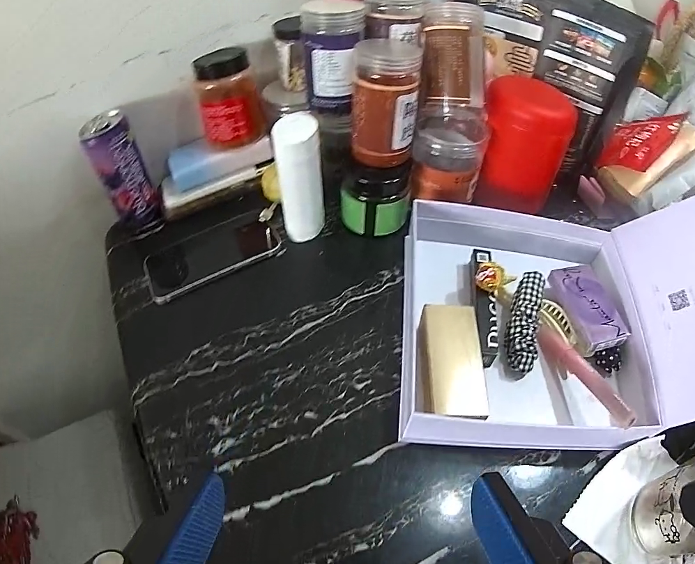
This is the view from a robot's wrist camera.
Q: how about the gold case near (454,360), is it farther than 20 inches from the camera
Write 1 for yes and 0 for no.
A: 0
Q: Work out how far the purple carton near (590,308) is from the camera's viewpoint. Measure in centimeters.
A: 35.5 centimeters, roughly.
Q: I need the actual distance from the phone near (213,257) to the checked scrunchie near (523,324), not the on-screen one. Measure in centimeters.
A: Roughly 31.2 centimeters.
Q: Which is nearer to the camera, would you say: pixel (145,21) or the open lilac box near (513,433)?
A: The open lilac box near (513,433) sits closer.
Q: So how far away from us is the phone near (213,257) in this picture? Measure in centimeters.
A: It's about 43.7 centimeters away.
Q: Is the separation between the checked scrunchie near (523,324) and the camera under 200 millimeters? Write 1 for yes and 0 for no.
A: 0
